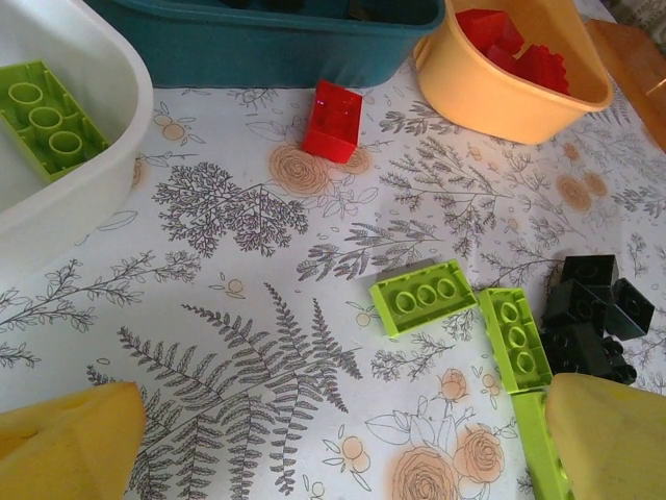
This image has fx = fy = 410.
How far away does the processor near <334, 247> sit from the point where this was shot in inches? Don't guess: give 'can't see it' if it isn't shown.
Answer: can't see it
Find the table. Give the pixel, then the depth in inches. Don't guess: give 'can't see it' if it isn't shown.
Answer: <239, 208>, 9 inches
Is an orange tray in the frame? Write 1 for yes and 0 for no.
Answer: 1
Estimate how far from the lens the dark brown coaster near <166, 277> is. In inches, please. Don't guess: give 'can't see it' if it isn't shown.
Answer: can't see it
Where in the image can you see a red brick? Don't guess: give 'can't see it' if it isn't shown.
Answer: <333, 119>
